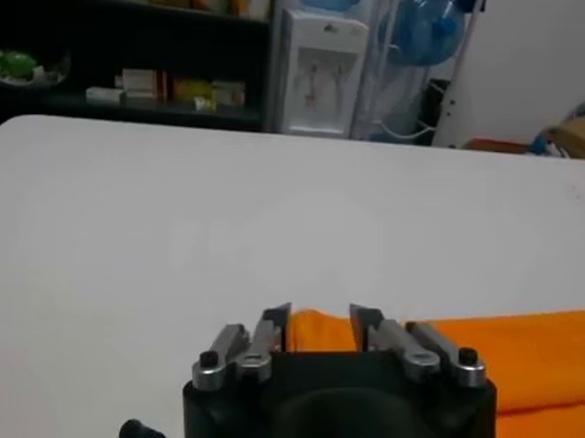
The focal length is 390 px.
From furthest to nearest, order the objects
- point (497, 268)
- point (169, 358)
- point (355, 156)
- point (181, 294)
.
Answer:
point (355, 156) → point (497, 268) → point (181, 294) → point (169, 358)

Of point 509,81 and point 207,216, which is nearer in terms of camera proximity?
point 207,216

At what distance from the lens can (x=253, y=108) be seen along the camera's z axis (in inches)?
70.23

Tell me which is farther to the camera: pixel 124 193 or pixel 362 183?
pixel 362 183

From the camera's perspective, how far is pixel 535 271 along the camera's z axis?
397 mm

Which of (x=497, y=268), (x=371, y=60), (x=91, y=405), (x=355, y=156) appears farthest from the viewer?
(x=371, y=60)

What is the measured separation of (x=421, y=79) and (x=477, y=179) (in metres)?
1.588

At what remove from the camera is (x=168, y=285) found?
322 millimetres

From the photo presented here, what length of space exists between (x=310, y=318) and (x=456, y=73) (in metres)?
1.627

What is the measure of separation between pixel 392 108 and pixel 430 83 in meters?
0.226

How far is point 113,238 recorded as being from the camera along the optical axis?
365 millimetres

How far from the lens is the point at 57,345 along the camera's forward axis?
26.4 centimetres

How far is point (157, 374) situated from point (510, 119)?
7.859 feet

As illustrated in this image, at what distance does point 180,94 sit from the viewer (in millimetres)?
1759

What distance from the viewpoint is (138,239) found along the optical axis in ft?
1.205

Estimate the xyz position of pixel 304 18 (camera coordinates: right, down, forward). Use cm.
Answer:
(4.4, -73.1, 142.7)

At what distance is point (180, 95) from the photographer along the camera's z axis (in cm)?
175.9

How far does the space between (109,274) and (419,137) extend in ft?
5.934

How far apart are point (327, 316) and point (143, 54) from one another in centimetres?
177.9

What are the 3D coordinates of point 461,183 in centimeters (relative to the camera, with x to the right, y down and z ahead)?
(24.7, -5.1, 56.2)

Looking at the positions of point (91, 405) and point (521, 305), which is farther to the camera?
point (521, 305)

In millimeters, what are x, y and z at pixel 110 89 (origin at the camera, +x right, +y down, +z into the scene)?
(-755, -535, 1648)

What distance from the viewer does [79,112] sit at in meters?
1.582
